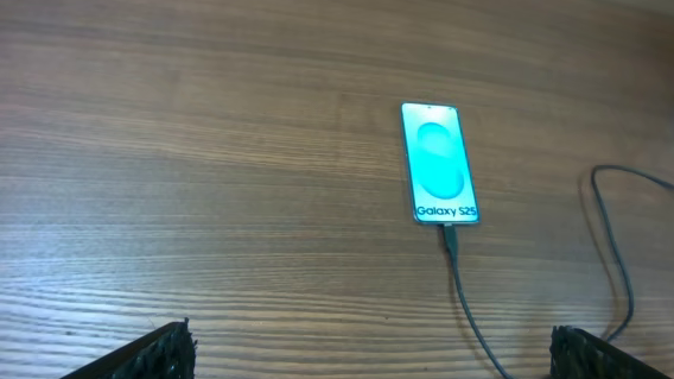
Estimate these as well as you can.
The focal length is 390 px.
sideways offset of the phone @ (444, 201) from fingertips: Right by 6 cm.
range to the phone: 39 cm.
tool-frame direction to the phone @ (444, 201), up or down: Down.
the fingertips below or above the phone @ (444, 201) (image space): Below.
